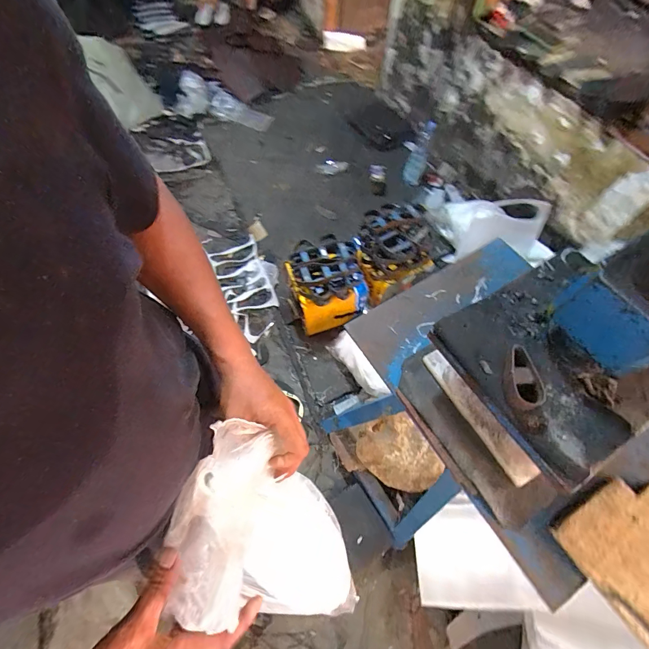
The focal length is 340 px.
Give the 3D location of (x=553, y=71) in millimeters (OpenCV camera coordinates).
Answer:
(829, -914, 1247)

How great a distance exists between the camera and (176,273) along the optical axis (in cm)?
37.3

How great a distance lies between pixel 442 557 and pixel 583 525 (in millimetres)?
670

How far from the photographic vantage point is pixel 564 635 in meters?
0.86

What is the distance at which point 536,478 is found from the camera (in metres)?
0.50

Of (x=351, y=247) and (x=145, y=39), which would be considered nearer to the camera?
(x=351, y=247)

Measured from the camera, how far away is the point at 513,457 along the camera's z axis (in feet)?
1.66

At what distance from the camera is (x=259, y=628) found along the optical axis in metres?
1.01

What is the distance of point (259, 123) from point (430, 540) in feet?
6.90

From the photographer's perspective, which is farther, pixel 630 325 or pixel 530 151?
pixel 530 151

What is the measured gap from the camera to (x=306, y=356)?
141.0 centimetres

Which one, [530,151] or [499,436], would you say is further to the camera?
[530,151]

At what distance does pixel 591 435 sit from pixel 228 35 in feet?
9.21

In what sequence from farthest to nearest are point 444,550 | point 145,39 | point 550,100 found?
point 145,39 → point 550,100 → point 444,550

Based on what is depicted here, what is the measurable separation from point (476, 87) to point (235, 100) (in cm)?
128.0

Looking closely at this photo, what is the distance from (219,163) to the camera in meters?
1.86

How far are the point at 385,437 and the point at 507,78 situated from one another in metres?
1.46

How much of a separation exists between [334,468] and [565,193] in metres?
1.36

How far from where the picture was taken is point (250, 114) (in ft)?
6.40

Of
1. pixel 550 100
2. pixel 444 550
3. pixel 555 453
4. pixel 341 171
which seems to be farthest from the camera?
pixel 341 171

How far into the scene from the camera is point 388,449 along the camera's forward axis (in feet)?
3.41

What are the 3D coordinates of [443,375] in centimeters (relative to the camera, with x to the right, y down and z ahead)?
(19.6, 8.4, 56.6)

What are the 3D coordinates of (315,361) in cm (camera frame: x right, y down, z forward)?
(-3.5, 15.0, 139.4)
